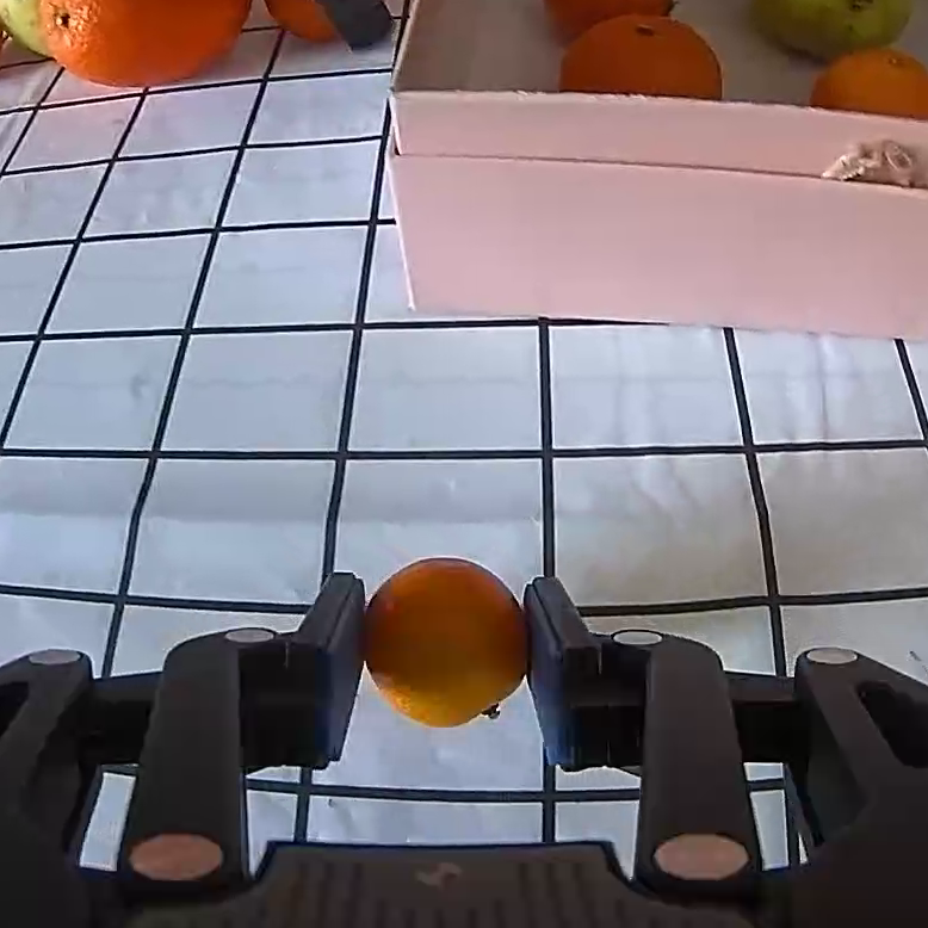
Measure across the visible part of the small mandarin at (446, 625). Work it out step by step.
True size: about 2.6 cm
Edges: (446, 558), (446, 727)
Size in the image = 727 - 558 = 169 px
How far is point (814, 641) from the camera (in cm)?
16.7
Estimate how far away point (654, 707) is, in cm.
8.1
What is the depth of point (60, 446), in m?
0.213
